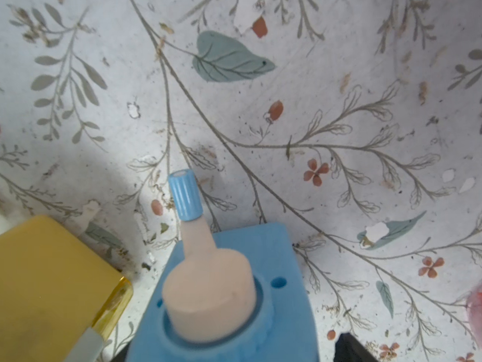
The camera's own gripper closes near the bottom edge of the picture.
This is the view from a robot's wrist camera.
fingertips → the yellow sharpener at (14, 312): 0.085 meters
